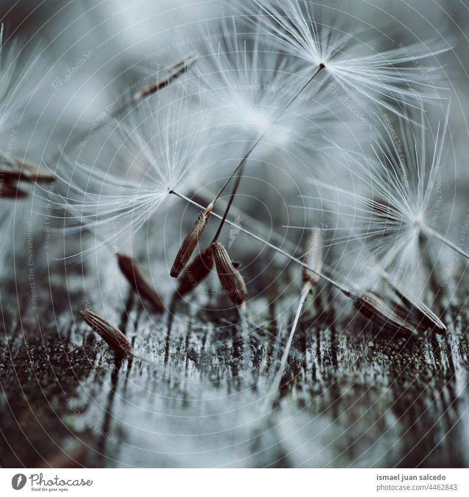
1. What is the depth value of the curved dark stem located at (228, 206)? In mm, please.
About 29 millimetres.
